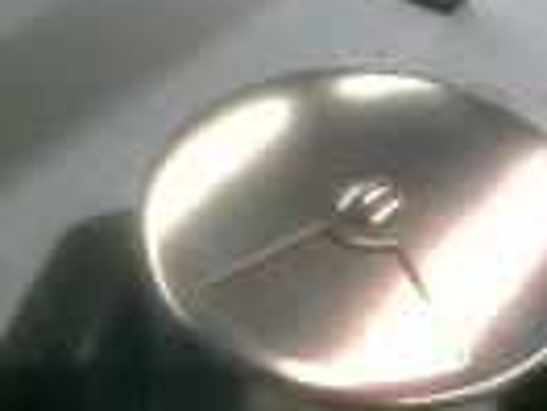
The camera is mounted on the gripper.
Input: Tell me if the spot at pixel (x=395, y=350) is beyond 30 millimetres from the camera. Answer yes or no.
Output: Yes
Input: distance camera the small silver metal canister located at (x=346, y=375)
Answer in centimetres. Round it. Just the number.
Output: 6
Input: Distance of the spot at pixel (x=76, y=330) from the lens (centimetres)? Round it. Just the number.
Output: 7
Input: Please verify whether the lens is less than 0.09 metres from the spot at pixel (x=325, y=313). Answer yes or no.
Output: Yes
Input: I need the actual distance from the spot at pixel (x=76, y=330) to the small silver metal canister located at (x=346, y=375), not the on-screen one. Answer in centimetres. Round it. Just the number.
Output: 2
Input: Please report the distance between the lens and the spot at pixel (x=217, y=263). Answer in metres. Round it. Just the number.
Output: 0.07
